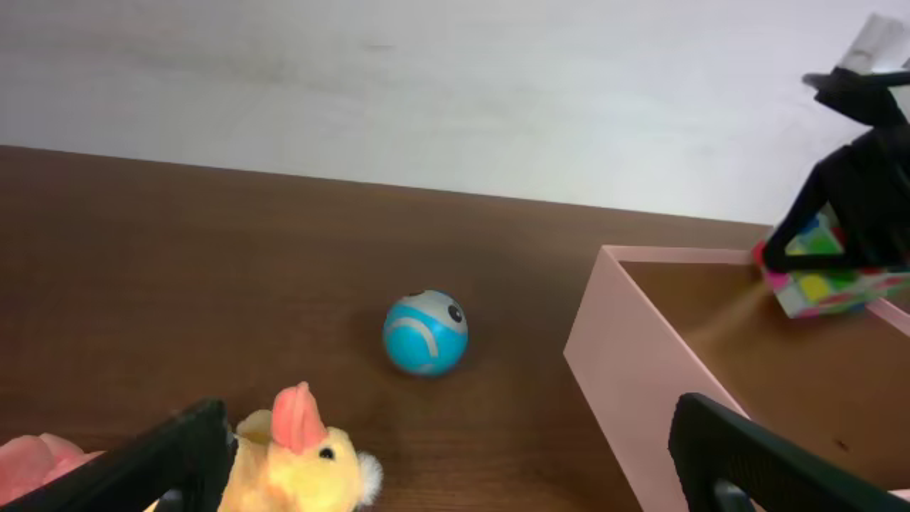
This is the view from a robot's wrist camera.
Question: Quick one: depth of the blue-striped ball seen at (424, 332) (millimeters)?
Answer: 297 mm

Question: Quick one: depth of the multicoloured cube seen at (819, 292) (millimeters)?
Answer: 286 mm

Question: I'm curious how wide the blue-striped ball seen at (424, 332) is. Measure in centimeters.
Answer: 5.6 cm

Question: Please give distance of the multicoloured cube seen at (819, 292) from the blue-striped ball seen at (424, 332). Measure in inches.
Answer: 9.8 in

